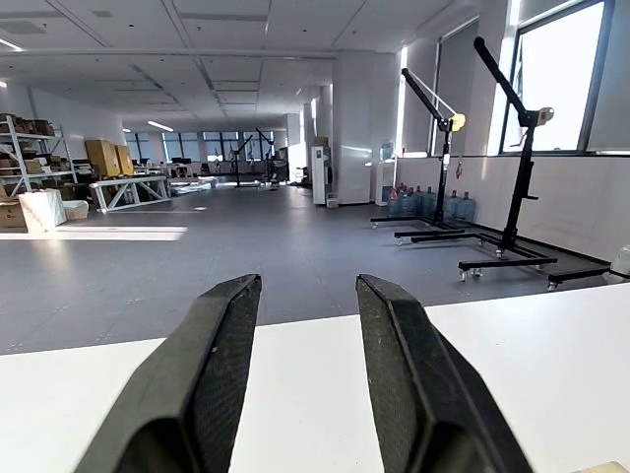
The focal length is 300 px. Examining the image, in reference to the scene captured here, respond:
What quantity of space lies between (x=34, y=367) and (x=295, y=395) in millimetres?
381

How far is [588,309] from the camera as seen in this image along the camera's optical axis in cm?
52.8

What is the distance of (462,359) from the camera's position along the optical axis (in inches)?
2.41

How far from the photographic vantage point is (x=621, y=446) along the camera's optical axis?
0.924ft

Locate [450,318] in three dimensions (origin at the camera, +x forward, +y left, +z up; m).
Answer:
(0.514, -0.232, -0.105)

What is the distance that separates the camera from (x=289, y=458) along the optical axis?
28.9 centimetres

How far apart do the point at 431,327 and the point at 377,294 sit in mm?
17

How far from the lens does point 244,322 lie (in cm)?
8.1

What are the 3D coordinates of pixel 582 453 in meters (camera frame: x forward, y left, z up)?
(0.279, -0.254, -0.186)

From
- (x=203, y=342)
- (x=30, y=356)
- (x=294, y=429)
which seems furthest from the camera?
(x=30, y=356)

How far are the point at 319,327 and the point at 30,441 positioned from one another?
37.1cm

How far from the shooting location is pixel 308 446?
0.300 meters

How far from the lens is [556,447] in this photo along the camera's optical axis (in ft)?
0.942

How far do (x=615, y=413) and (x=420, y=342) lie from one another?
16.86 inches

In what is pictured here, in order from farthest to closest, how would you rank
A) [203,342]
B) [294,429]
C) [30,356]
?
[30,356], [294,429], [203,342]

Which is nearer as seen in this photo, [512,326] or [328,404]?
[328,404]

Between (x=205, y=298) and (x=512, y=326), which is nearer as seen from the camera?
(x=205, y=298)

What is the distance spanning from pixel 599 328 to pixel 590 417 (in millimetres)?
227

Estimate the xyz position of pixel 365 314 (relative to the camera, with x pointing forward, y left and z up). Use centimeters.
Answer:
(9.0, -1.5, -1.7)

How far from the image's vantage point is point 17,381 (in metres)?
0.394

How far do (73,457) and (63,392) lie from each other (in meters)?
0.119

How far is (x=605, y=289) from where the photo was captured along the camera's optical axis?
597 mm

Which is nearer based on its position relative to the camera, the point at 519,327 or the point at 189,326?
the point at 189,326
